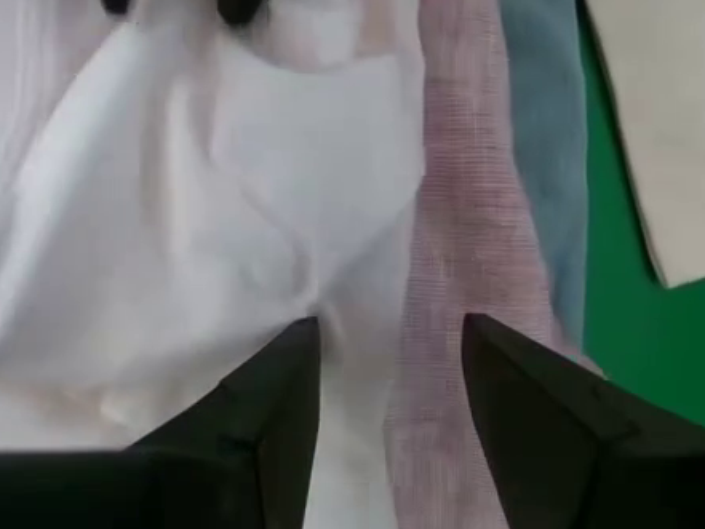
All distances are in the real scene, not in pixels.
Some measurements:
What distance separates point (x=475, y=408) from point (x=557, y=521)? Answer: 29 millimeters
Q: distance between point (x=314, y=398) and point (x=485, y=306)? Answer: 54 millimeters
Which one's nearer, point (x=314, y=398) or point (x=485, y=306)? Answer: point (x=314, y=398)
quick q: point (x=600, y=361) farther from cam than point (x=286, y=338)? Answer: yes
